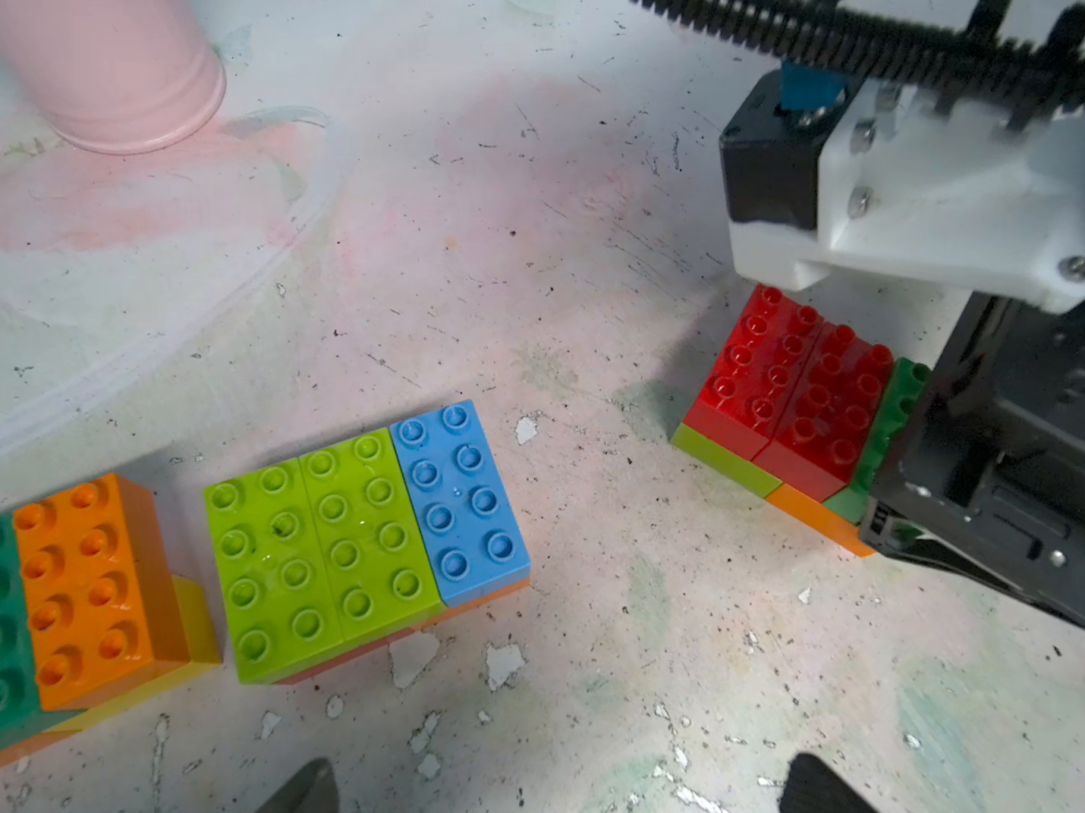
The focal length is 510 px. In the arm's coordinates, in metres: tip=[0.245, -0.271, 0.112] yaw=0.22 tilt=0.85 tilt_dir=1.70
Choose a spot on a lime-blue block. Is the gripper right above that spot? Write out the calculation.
Lime-blue block: at (360, 531)
Where the gripper would land: (535, 726)
Offset right in the picture ≈ -0.061 m
Offset up in the picture ≈ 0.059 m
Picture right, in the arm's axes = (cos(yaw), sin(yaw)) = (cos(0.22), sin(0.22)) = (0.976, 0.218)
Picture up, in the arm's axes = (-sin(yaw), cos(yaw)) = (-0.218, 0.976)
Move = offset right × picture right + offset up × picture up = -0.061 × (0.976, 0.218) + 0.059 × (-0.218, 0.976) = (-0.072, 0.044) m
Target = tip + move = (0.245, -0.271) + (-0.072, 0.044) = (0.173, -0.227) m
Distance to move = √((-0.072)² + 0.044²) = 0.084 m
Lined up (within 0.02 m)? 0.084 ≥ 0.02, so no
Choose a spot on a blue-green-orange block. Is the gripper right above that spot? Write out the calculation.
Blue-green-orange block: at (7, 616)
Where the gripper would land: (535, 726)
Offset right in the picture ≈ -0.165 m
Offset up in the picture ≈ 0.033 m
Picture right, in the arm's axes = (cos(yaw), sin(yaw)) = (cos(0.22), sin(0.22)) = (0.976, 0.218)
Picture up, in the arm's axes = (-sin(yaw), cos(yaw)) = (-0.218, 0.976)
Move = offset right × picture right + offset up × picture up = -0.165 × (0.976, 0.218) + 0.033 × (-0.218, 0.976) = (-0.168, -0.004) m
Target = tip + move = (0.245, -0.271) + (-0.168, -0.004) = (0.077, -0.275) m
Distance to move = √((-0.168)² + (-0.004)²) = 0.168 m
Lined up (within 0.02 m)? 0.168 ≥ 0.02, so no
